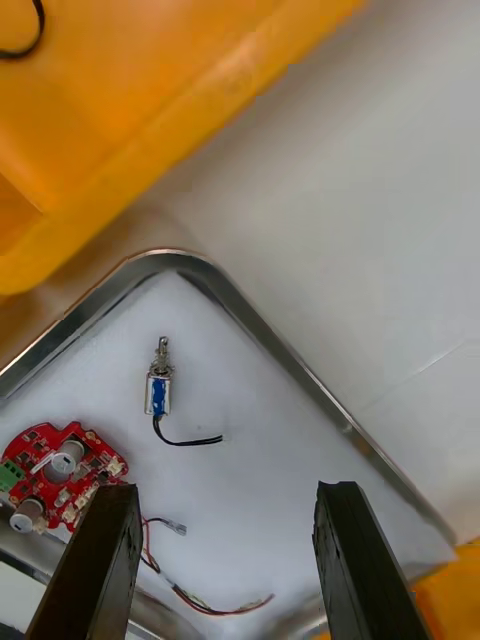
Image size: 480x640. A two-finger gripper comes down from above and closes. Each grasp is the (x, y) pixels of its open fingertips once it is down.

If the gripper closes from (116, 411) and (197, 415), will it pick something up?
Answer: Yes

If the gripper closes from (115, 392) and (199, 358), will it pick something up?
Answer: Yes

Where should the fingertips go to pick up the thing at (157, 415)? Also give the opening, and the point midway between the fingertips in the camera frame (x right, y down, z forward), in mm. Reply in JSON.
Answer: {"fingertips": [[129, 390], [188, 393]], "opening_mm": 38, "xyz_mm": [-46, 53, 254]}

